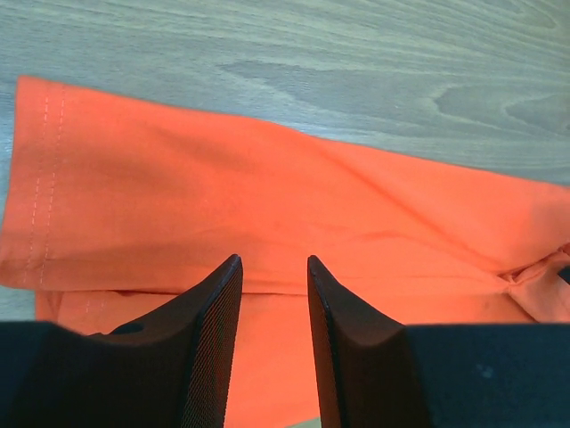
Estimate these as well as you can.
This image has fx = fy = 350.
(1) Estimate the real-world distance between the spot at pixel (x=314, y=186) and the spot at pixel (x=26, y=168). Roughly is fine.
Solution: 164 mm or so.
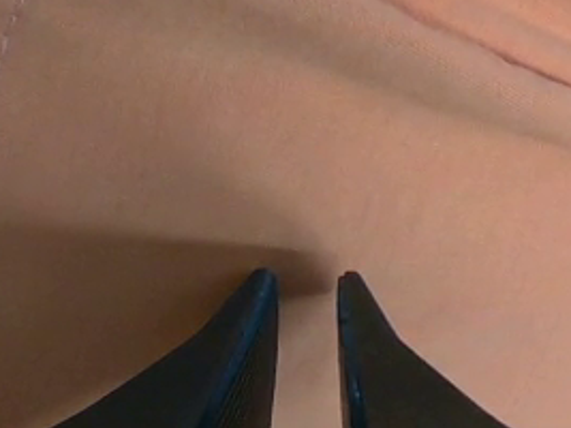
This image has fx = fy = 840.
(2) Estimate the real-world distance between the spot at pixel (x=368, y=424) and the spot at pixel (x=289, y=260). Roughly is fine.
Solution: 73 mm or so.
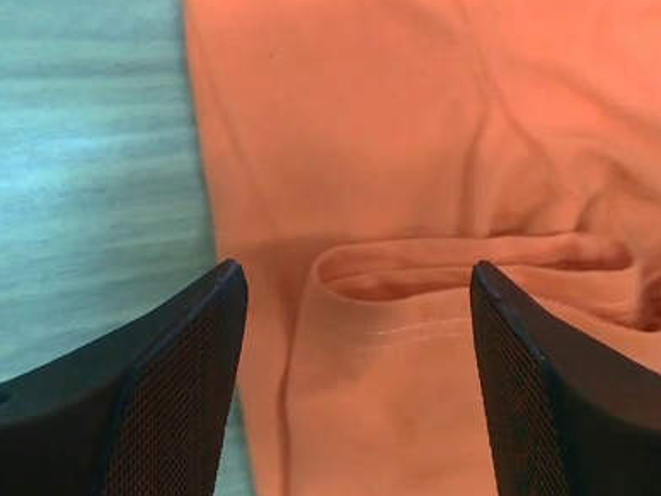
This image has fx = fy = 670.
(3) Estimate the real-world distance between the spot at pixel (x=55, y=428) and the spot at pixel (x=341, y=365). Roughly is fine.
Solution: 128 mm or so.
